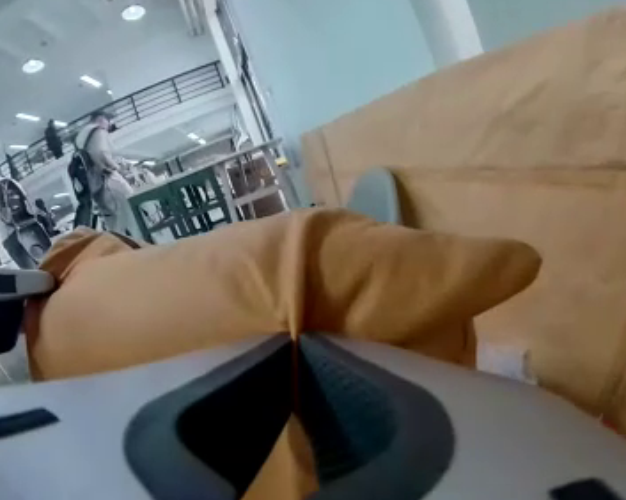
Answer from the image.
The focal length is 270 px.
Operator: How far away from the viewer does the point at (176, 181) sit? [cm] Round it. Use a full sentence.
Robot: The distance between the lens and the point at (176, 181) is 196 cm.
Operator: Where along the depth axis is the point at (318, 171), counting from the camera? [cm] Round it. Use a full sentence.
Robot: Measured from the camera, the point at (318, 171) is 145 cm away.
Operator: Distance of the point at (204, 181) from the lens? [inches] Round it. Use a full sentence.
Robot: The z-distance from the camera to the point at (204, 181) is 87 in.
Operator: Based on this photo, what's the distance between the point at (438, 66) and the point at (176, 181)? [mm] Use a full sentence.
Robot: In the real scene, the point at (438, 66) and the point at (176, 181) are separated by 2039 mm, point to point.
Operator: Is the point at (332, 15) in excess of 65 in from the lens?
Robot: No
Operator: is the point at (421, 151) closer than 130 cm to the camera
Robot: Yes
